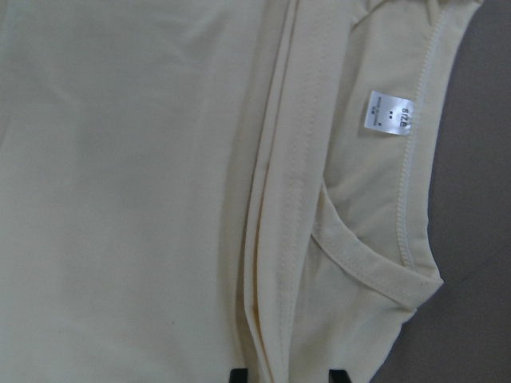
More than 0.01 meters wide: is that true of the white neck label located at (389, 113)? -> yes
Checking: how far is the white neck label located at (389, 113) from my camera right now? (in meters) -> 0.21 meters
